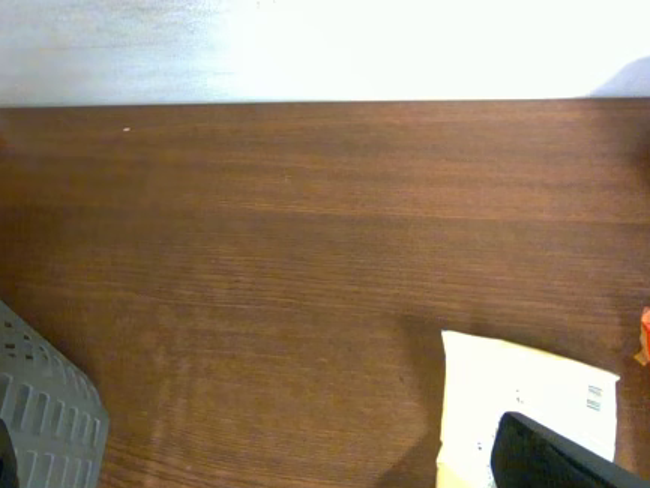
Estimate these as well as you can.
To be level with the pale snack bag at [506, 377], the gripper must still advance 21.0 centimeters.
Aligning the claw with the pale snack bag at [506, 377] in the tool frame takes 18.1 centimeters right and 15.1 centimeters down.
